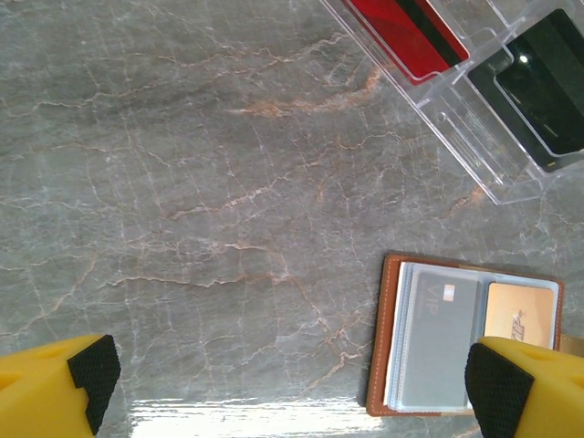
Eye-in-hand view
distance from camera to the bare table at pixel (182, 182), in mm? approx. 203 mm
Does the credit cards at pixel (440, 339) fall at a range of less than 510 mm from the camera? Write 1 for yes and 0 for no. 1
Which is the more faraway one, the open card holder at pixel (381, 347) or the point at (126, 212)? the open card holder at pixel (381, 347)
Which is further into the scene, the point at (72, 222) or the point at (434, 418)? the point at (434, 418)
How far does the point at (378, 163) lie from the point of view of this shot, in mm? approx. 238 mm
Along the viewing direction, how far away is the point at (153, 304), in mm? approx. 198 mm
